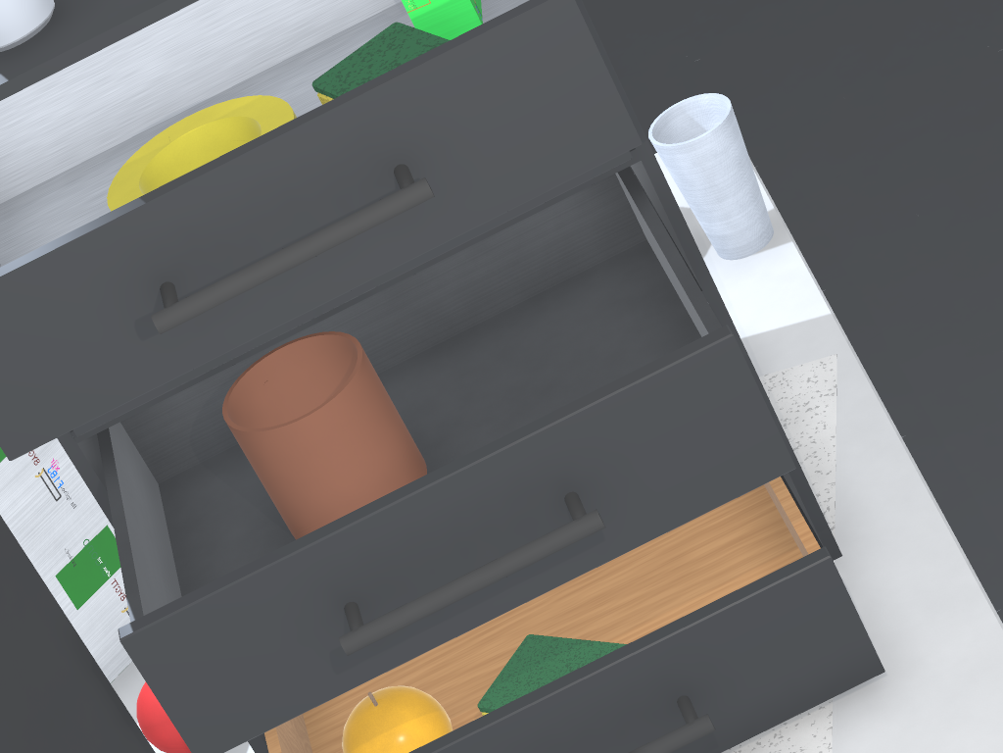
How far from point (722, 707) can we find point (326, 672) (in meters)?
0.280

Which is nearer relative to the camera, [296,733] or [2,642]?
[2,642]

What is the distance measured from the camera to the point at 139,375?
1570 millimetres

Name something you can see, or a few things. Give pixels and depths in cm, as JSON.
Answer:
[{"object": "mug", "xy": [328, 439], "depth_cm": 174.9}]

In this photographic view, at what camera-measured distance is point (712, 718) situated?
182.9cm

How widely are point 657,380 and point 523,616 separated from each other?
44.7cm

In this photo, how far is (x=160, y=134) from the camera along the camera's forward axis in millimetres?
1757

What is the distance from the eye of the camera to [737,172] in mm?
2258

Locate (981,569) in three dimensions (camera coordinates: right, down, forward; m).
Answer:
(0.483, 0.194, 3.092)

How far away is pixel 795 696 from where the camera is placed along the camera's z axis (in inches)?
72.22

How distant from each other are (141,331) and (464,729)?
373 mm

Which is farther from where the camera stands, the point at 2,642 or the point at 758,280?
the point at 758,280

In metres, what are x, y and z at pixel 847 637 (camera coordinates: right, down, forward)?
(0.205, 0.155, 1.822)

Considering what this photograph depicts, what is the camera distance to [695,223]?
2367 mm

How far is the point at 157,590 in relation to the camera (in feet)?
5.736

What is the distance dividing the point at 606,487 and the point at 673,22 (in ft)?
9.004

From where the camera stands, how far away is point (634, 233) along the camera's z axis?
1.916 meters

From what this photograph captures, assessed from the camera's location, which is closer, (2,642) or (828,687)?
(2,642)
